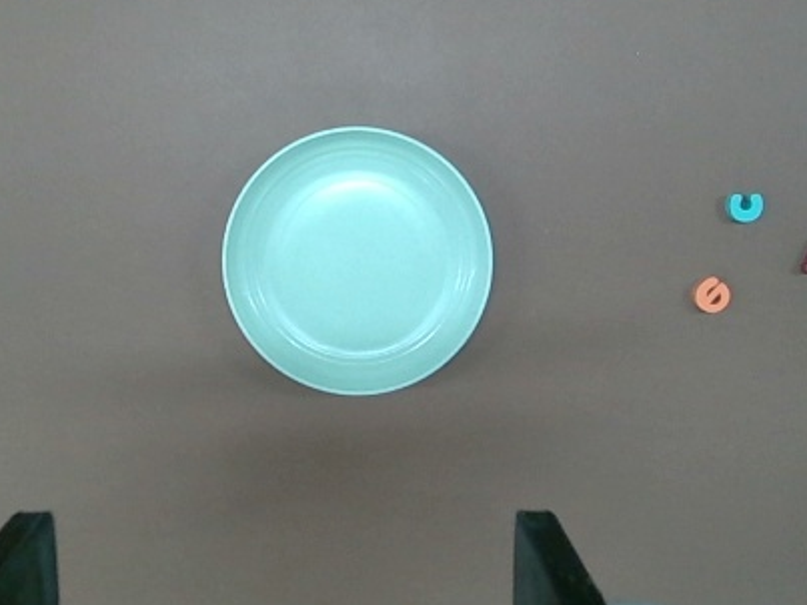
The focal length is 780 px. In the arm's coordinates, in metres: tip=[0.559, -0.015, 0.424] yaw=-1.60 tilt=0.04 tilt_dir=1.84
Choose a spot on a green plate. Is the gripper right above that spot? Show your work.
Green plate: at (357, 259)
Going straight down, the gripper lands at: (346, 261)
Gap right in the picture: about 0.008 m
Gap up in the picture: about 0.001 m
Picture right, in the arm's axes = (cos(yaw), sin(yaw)) = (cos(-1.60), sin(-1.60)) = (-0.029, -1.000)
Picture up, in the arm's axes = (-sin(yaw), cos(yaw)) = (1.000, -0.029)
Move = gap right * picture right + gap up * picture up = 0.008 * (-0.029, -1.000) + 0.001 * (1.000, -0.029) = (0.001, -0.008) m
Target = tip + move = (0.559, -0.015) + (0.001, -0.008) = (0.560, -0.023) m
Distance to move = sqrt(0.001^2 + (-0.008)^2) = 0.008 m
Lined up (within 0.02 m)? 0.008 < 0.02, so yes
